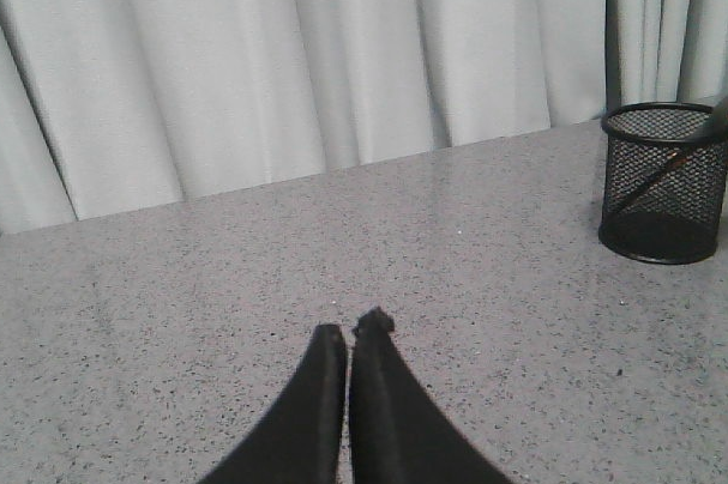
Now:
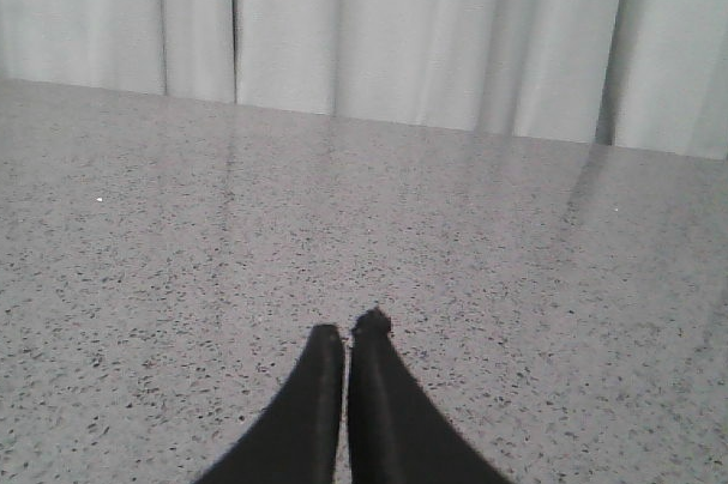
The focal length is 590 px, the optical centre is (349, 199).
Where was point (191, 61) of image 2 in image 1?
[15, 194]
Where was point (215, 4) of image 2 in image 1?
[20, 132]
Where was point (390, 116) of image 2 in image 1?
[240, 182]
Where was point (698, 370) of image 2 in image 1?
[545, 408]
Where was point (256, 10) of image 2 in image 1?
[66, 126]
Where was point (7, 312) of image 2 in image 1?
out of view
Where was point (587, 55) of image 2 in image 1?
[403, 74]
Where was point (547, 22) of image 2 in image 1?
[356, 57]
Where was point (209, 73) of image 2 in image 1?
[39, 200]
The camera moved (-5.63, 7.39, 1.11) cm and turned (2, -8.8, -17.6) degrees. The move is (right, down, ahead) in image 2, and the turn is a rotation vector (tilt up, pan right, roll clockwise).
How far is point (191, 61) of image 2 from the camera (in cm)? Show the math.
Same point in image 1: (15, 194)
Lens distortion: small
Without the rotation = (15, 194) rotated by (-2, 8.8, 17.6) degrees = (138, 134)
Shift in y = 134 - 61 = 73 px
Pixels from centre = 134 - 199 = -65 px
Depth = (focal length * move down - pixels from centre * move ahead) / shift = (590 * 7.39 - (-65) * 1.11) / 73 = (4360.1 - (-72.15)) / 73 = 4432.25 / 73 = 60.7 cm
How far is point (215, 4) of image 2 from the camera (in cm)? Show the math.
Same point in image 1: (20, 132)
Lens distortion: small
Without the rotation = (20, 132) rotated by (-2, 8.8, 17.6) degrees = (160, 80)
Shift in y = 80 - 4 = 76 px
Pixels from centre = 80 - 199 = -119 px
Depth = (focal length * move down - pixels from centre * move ahead) / shift = (590 * 7.39 - (-119) * 1.11) / 76 = (4360.1 - (-132.09)) / 76 = 4492.19 / 76 = 59.1 cm
